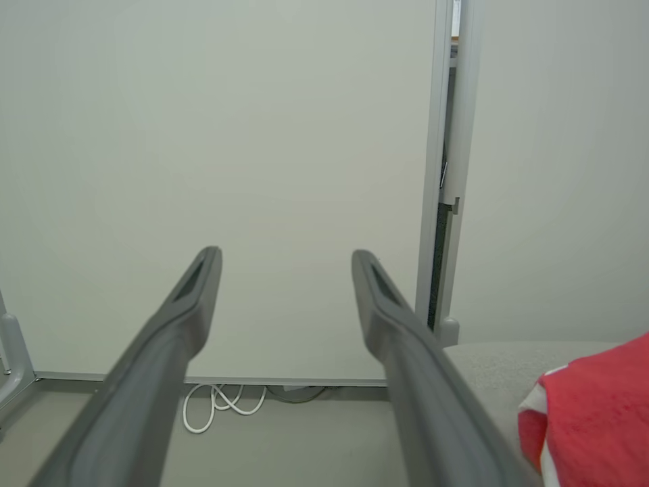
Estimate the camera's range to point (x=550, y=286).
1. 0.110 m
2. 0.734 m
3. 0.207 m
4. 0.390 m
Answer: 2
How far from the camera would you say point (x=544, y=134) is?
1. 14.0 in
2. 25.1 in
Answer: 2
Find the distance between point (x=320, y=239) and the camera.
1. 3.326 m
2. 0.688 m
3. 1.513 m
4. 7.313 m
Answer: 2
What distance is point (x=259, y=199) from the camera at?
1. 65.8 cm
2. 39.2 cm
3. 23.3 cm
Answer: 1
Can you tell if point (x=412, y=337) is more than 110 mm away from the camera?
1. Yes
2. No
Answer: 2
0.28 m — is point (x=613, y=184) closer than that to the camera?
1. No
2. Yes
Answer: 1
